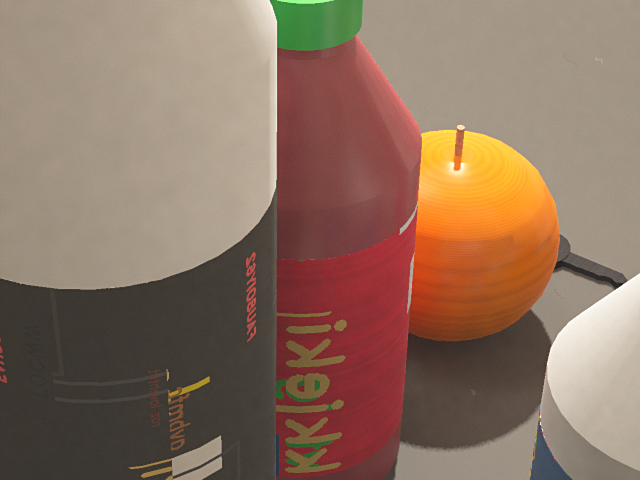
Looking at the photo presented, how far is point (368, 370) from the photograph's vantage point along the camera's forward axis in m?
0.421

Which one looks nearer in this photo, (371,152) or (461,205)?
(371,152)

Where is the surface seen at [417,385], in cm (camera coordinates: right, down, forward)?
(3.2, 4.7, 49.1)

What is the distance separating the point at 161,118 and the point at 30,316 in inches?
2.07

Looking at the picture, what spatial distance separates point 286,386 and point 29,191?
15.2 cm

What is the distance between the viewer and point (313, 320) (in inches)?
15.80

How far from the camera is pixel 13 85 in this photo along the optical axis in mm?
269

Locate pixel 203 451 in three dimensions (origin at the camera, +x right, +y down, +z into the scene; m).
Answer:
(-0.025, 0.046, 0.331)

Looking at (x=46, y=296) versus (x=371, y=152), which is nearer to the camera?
(x=46, y=296)

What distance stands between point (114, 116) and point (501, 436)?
23.8 cm

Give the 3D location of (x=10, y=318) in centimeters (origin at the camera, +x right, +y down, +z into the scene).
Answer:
(-6.2, 1.6, 30.1)

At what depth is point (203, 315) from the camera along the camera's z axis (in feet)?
1.011

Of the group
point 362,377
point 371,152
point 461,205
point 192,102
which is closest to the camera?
point 192,102

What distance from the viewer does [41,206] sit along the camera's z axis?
281 mm

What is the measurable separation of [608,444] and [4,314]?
5.22 inches

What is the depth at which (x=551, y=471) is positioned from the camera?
0.352m

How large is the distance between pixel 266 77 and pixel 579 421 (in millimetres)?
107

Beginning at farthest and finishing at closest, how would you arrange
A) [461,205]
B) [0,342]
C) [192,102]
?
[461,205] > [0,342] > [192,102]

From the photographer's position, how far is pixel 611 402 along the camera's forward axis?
33.1 cm

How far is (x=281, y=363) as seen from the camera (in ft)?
1.348

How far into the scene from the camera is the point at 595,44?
66.3 cm

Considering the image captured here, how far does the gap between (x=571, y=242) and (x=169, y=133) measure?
301 mm
